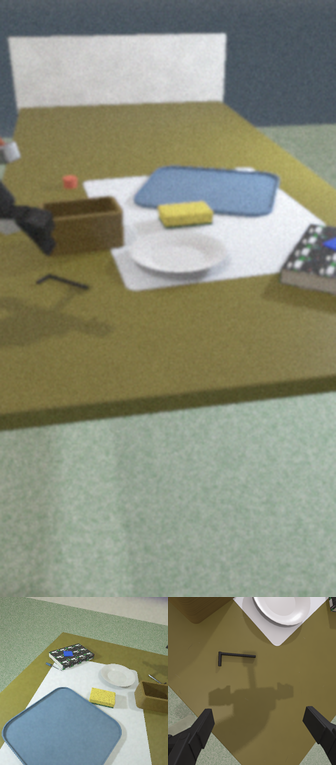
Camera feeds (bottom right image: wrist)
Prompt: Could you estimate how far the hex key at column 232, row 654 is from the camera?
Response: 21.0 cm

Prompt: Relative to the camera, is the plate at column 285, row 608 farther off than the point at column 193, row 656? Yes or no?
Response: yes

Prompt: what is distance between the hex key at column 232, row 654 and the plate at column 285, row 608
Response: 19.9 cm

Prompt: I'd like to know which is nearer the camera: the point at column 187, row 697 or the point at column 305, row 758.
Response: the point at column 187, row 697

